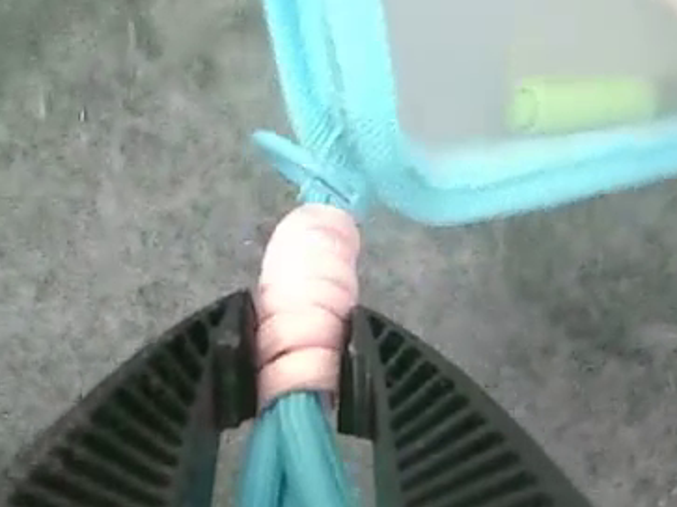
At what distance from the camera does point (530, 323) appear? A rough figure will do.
0.27 m from the camera.

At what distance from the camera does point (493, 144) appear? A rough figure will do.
0.25 m from the camera.

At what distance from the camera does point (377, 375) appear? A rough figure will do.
0.12 m from the camera.

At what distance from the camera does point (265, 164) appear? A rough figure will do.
0.26 m from the camera.

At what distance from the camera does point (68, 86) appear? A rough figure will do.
0.25 m from the camera.

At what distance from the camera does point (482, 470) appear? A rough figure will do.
0.10 m from the camera.

